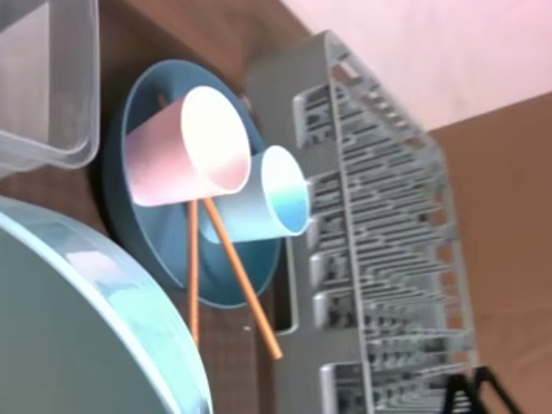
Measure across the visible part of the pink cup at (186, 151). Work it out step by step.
True size ~ 6.8 cm
Edges: (177, 99), (194, 198)
Size in pixels = sqrt((194 - 177)**2 + (198 - 99)**2) = 100 px
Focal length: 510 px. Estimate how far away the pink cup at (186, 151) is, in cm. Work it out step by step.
Depth = focal length * true size / size in pixels = 510 * 6.8 / 100 = 34.7 cm
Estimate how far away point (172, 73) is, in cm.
40.1
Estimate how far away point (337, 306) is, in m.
0.487
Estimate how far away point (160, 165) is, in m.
0.342
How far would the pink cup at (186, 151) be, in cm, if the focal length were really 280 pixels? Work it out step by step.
Depth = focal length * true size / size in pixels = 280 * 6.8 / 100 = 19.0 cm
